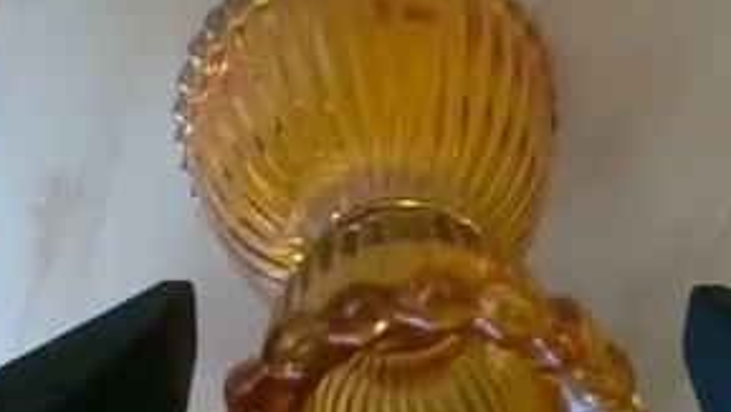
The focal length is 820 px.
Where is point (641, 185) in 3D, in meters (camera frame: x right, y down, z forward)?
(0.055, -0.004, 0.162)

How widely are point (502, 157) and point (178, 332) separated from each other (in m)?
0.058

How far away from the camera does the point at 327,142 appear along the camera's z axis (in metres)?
0.122

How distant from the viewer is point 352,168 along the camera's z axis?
0.389 feet

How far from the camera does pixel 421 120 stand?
0.122m

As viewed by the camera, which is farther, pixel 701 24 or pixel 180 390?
pixel 701 24

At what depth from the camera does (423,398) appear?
3.86 inches

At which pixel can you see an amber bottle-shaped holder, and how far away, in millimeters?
[375,142], 120 millimeters

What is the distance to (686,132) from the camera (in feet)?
0.516

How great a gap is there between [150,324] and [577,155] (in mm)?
98

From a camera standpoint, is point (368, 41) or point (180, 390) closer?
point (180, 390)

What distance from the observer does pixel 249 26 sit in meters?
0.134

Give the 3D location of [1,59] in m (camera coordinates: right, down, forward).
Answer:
(-0.065, -0.026, 0.146)

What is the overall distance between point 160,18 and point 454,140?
2.31 inches

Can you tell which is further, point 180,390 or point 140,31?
point 140,31

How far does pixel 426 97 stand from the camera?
0.124 m

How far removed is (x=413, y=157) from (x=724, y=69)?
72 millimetres

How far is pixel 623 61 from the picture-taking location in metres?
0.151
